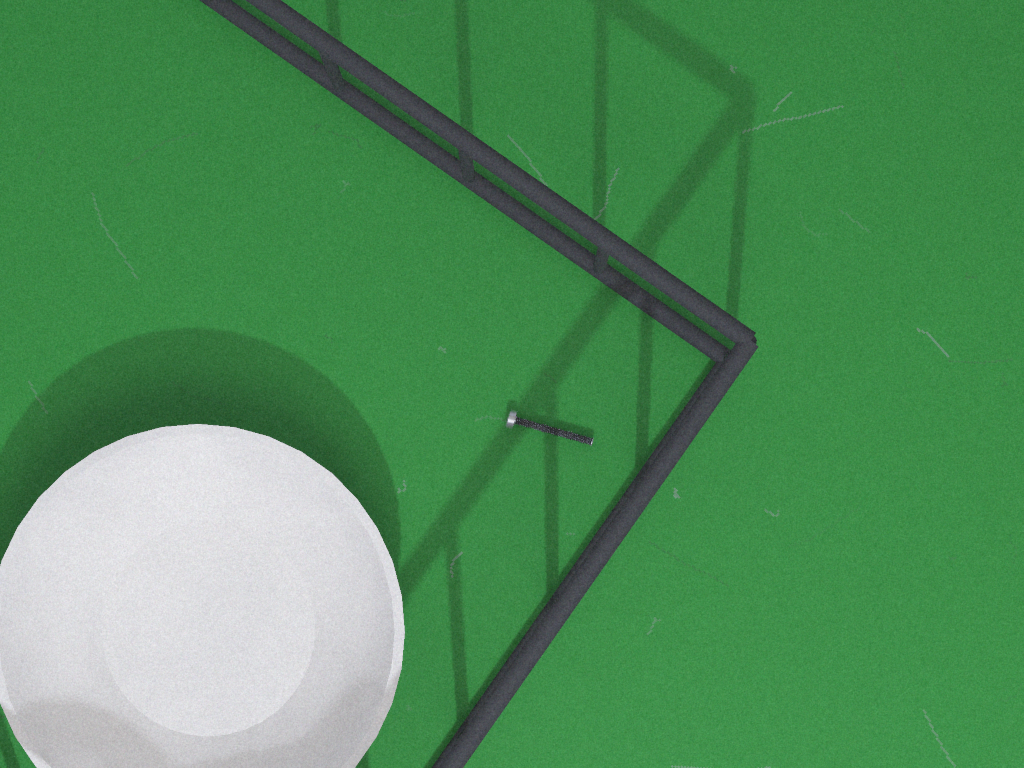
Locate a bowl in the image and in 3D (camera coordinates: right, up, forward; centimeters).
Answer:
(198, 610), at (-9.6, -6.9, 87.4)

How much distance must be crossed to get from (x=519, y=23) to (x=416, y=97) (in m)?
0.099

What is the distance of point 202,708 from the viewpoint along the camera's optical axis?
0.873 m

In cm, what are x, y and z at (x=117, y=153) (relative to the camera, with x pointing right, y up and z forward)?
(-12.2, 7.1, 88.7)

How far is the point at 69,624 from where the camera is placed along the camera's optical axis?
86.7 centimetres

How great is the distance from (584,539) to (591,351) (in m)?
0.058

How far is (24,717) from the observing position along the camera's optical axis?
2.768 feet

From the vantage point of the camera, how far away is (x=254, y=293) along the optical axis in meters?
0.884

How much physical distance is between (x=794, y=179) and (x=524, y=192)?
12.2 centimetres

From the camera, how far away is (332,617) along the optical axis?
870 mm

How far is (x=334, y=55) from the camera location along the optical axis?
2.623 ft

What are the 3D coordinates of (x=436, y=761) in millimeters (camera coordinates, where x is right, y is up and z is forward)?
(-23, -115, 871)

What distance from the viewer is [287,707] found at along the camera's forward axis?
87.1 cm

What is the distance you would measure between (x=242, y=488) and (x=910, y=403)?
0.677ft

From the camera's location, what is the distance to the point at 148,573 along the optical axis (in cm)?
87.5
